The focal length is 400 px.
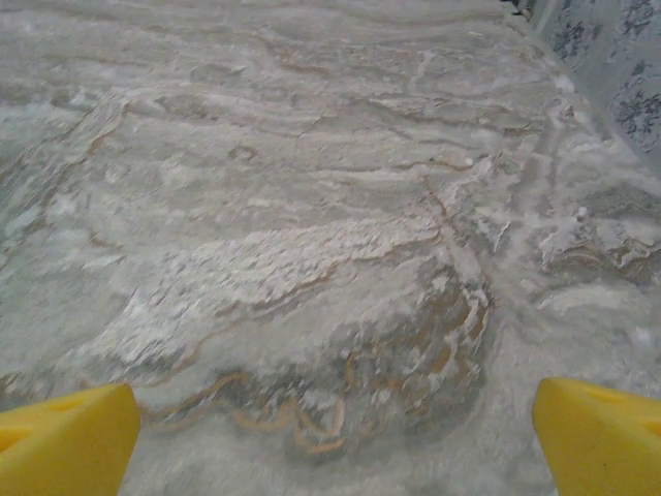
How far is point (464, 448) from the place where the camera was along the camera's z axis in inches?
5.38

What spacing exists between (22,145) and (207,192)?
0.331 feet

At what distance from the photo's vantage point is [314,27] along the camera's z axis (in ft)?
0.986

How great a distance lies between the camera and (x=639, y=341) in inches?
6.56

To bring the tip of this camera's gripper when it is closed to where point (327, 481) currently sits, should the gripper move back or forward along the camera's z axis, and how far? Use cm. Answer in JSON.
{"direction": "forward", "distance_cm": 3.4}

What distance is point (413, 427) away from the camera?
139 millimetres

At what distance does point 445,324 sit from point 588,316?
0.064 metres

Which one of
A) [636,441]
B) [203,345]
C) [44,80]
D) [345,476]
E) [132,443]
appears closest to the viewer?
[636,441]

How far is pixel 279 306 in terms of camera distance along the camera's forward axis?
0.532 ft

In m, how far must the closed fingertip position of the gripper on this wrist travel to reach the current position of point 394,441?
0.056

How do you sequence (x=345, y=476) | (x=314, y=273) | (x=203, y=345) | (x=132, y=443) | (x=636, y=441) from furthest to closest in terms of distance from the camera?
(x=314, y=273)
(x=203, y=345)
(x=345, y=476)
(x=132, y=443)
(x=636, y=441)

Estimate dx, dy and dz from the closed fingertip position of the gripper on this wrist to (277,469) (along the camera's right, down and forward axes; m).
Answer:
(-0.019, 0.035, 0.035)

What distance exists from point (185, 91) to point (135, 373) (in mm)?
171

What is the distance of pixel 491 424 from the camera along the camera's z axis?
14.2 cm

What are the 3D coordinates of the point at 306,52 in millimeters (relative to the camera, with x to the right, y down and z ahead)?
(-18, -136, 278)

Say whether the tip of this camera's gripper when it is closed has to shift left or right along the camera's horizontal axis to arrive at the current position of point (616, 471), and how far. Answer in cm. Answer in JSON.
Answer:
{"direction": "right", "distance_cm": 4.8}

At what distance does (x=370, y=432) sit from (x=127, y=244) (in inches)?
4.94

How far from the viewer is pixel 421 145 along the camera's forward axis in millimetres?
230

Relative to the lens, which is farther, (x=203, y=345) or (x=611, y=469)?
(x=203, y=345)

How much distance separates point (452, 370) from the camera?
15.3 centimetres

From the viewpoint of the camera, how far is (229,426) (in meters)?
0.134

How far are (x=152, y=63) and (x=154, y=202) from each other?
12.0 centimetres

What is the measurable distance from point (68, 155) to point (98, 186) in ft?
0.096

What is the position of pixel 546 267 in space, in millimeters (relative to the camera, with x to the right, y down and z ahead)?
(100, 9, 186)

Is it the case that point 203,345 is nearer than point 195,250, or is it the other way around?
point 203,345

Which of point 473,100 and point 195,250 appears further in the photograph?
point 473,100

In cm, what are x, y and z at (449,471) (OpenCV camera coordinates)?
(3.9, 7.4, 13.2)
